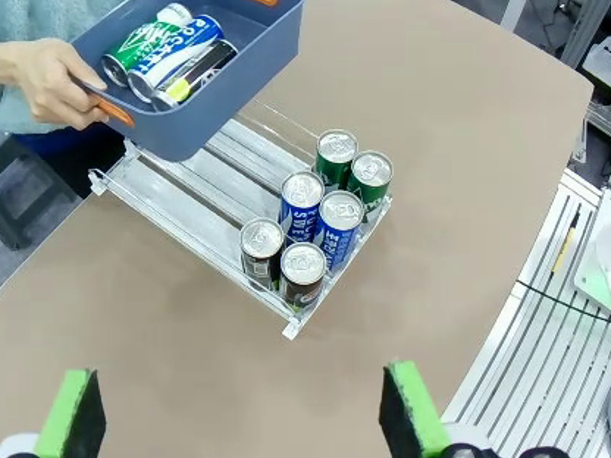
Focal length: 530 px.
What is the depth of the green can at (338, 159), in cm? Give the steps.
Real size ~ 4.3 cm
Edges: (317, 158), (352, 161)
Size in pixels = sqrt((352 - 317)**2 + (161 - 158)**2) = 35 px
Depth = focal length * real size / size in pixels = 530 * 4.3 / 35 = 65.1 cm
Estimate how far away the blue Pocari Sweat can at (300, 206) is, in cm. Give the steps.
Real size ~ 4.3 cm
Edges: (281, 205), (318, 208)
Size in pixels = sqrt((318 - 281)**2 + (208 - 205)**2) = 37 px
Depth = focal length * real size / size in pixels = 530 * 4.3 / 37 = 61.6 cm
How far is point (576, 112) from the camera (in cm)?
84.0
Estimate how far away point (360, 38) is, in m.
0.925
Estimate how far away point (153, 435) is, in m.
0.623
